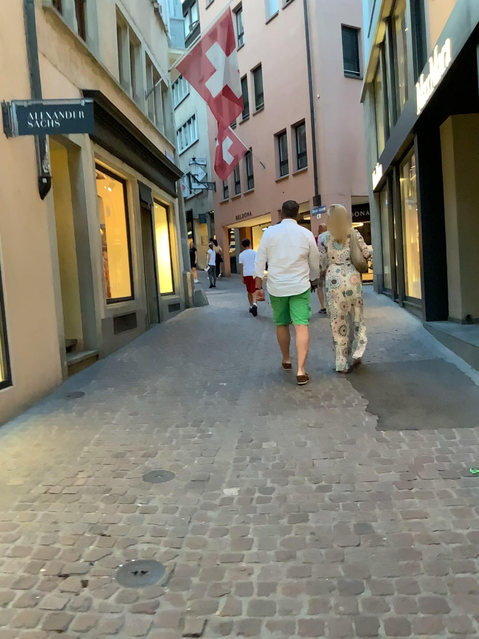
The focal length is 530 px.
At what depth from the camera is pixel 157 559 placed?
2346 millimetres

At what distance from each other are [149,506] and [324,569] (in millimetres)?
1061

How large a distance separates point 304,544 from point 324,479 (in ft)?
2.21

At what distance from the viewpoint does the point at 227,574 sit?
2.20 metres

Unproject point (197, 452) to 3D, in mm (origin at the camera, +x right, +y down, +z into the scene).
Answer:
(-279, 941, 3580)

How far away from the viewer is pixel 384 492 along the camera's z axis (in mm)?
2764

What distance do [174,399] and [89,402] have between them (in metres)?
0.81

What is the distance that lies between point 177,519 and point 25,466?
136 cm

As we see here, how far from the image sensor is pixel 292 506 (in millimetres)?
2713

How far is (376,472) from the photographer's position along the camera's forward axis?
3016 millimetres

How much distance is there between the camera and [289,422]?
13.3ft

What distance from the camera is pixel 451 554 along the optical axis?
217 cm

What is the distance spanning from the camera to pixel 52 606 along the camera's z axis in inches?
80.6

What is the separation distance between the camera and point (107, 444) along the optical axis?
3818 mm

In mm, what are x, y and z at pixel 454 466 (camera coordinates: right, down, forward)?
(1208, 864, 2969)

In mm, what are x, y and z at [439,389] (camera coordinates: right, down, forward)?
(1682, 644, 4441)
